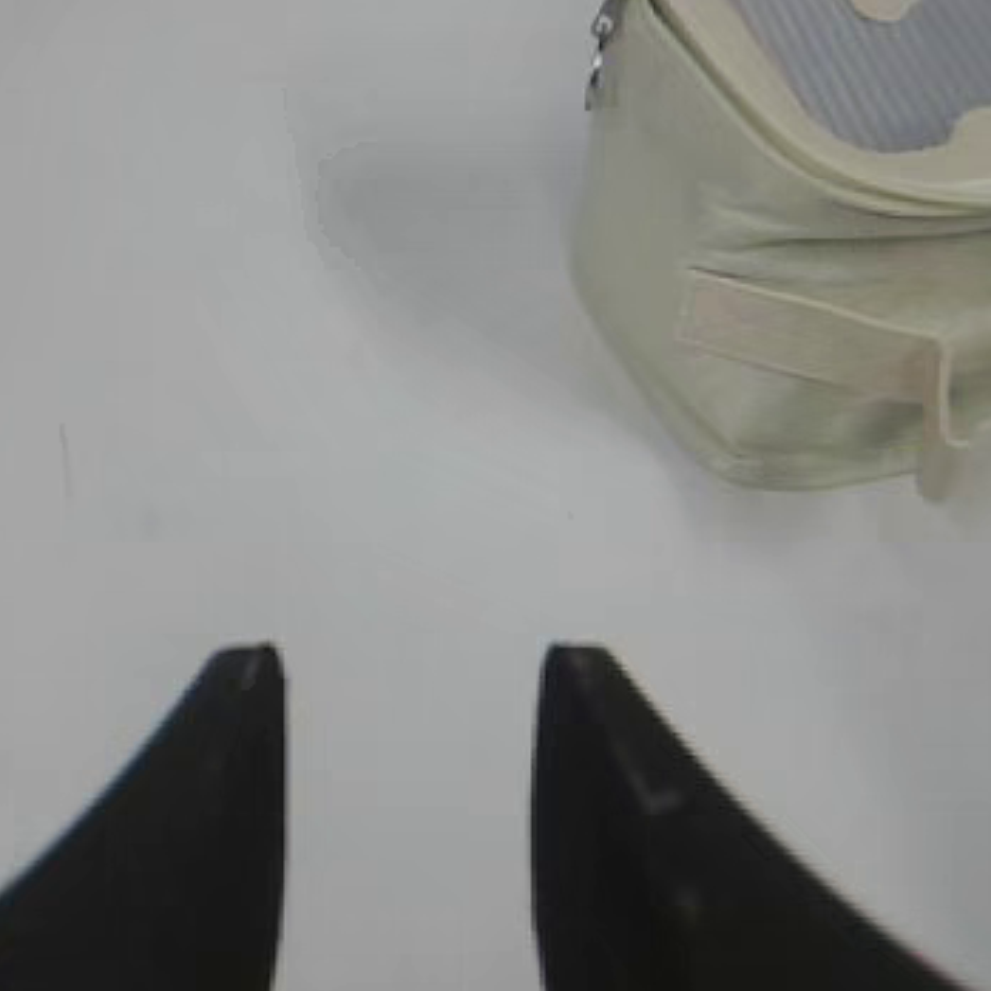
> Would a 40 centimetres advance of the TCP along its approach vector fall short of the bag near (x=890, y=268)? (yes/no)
no
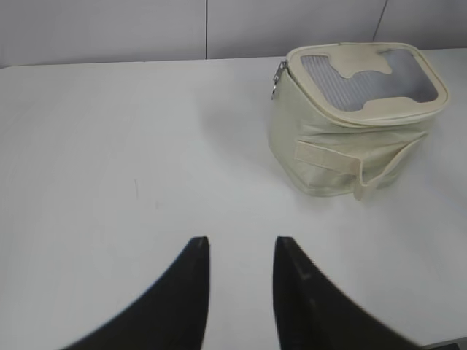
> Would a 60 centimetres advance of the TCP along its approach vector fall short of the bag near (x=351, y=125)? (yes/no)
no
